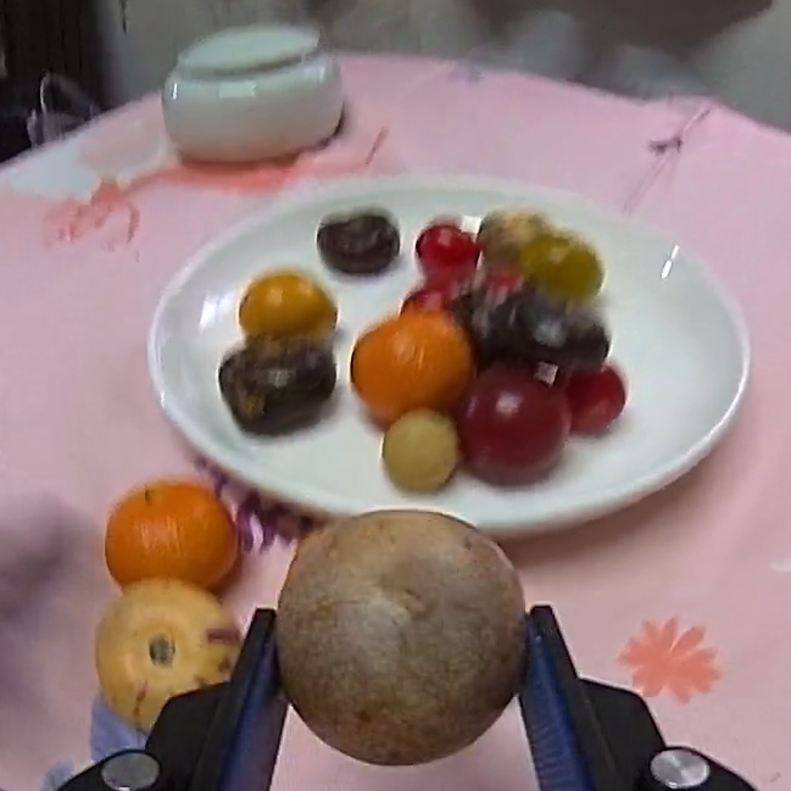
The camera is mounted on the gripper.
The white plate at (678, 328) lies, in relation to the orange at (171, 527), on the right side of it in the image.
Distance to the camera of the small round tan fruit at (401, 614), compared with the white plate at (678, 328): closer.
toward the orange at (171, 527), the camera-relative depth direction for the white plate at (678, 328): closer
